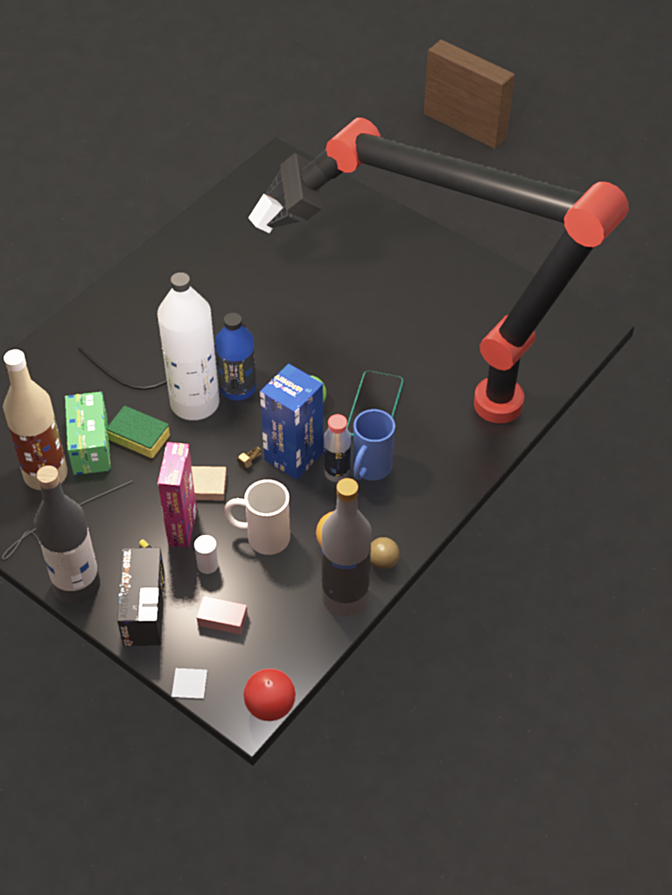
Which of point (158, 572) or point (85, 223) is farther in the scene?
point (85, 223)

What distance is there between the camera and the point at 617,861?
2754mm

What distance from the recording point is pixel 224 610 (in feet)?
7.21

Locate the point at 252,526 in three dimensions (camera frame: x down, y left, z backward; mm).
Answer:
(128, 135, -2245)

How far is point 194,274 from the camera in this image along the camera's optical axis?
8.821ft

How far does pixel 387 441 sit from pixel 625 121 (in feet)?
7.25

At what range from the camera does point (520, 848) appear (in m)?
2.77

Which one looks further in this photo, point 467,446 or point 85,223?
point 85,223

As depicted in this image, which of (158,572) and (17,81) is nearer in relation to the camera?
(158,572)

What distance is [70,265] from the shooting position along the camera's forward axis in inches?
148.17

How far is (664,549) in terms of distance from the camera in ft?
10.53

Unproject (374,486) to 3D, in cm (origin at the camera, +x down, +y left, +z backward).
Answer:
(6.7, -6.7, -237.9)

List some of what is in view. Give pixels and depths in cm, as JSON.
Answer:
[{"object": "tile", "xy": [189, 683], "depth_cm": 214.3}, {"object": "bottle", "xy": [346, 554], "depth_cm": 207.9}]

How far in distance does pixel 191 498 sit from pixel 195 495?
6.8cm

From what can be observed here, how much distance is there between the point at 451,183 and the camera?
2217 millimetres

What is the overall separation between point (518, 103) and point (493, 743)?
2114 mm

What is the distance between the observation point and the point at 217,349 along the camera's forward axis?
7.912 feet

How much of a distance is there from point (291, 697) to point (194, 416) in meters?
0.60
